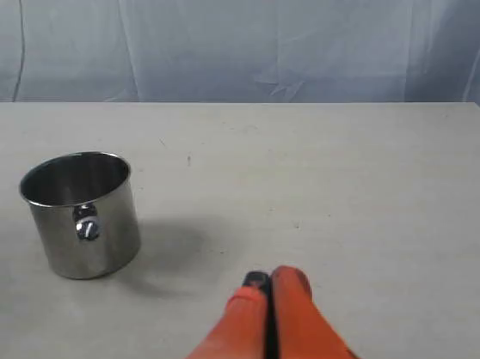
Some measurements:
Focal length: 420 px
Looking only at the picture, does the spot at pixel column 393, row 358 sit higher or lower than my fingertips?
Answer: lower
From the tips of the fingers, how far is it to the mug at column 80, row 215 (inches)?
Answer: 10 in
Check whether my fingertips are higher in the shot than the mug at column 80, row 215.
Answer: no
